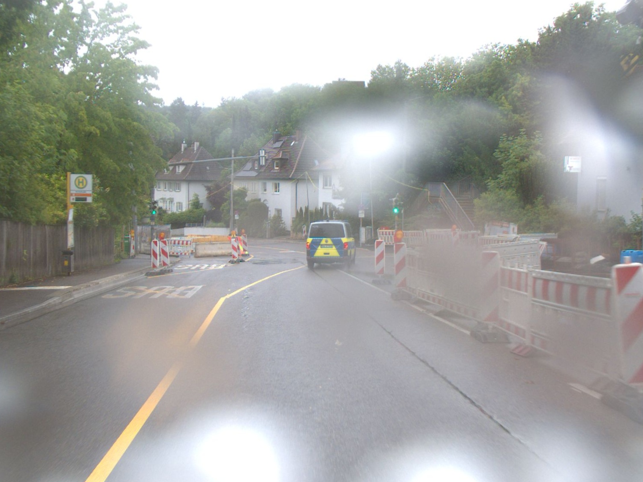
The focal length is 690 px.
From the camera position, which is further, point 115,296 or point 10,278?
point 10,278

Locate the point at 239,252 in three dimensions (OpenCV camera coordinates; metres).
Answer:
(-4.35, 0.57, 36.89)

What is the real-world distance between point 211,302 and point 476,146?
3779 cm

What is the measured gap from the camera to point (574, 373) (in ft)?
26.1

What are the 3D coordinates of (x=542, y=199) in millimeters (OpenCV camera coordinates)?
(10089, -1820, 31883)

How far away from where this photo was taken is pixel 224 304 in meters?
15.2

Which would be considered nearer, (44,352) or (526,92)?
(44,352)

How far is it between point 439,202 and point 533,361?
3934cm

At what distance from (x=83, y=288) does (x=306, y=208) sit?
49.7 meters

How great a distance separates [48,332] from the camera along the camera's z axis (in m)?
11.0

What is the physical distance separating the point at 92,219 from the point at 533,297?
20.3 metres

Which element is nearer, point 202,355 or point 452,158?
point 202,355

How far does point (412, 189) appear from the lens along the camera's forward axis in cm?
5713

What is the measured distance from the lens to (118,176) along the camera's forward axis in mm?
29640

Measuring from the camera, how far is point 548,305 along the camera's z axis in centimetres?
890

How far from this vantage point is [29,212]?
19296 mm

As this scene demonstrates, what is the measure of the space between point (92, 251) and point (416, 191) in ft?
110

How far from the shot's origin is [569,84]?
155ft

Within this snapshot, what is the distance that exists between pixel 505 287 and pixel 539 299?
141cm

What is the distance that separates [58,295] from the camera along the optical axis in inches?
617

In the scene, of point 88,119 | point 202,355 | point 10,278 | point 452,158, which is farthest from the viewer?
point 452,158

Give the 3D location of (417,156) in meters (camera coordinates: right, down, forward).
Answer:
(7.32, -6.13, 53.08)

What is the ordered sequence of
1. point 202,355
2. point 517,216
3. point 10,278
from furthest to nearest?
point 517,216
point 10,278
point 202,355
